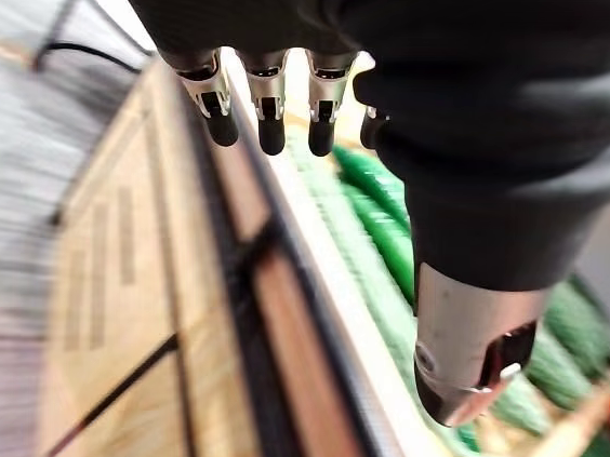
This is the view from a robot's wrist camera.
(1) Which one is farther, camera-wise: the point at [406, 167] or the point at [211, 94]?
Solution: The point at [211, 94]
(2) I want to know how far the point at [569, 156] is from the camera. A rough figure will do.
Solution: 5 cm
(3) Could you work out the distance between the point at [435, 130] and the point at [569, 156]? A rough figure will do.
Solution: 2 cm
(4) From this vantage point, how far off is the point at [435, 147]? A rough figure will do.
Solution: 6 cm
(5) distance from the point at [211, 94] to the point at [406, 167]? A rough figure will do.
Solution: 11 cm
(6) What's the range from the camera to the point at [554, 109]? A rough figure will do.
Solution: 4 cm
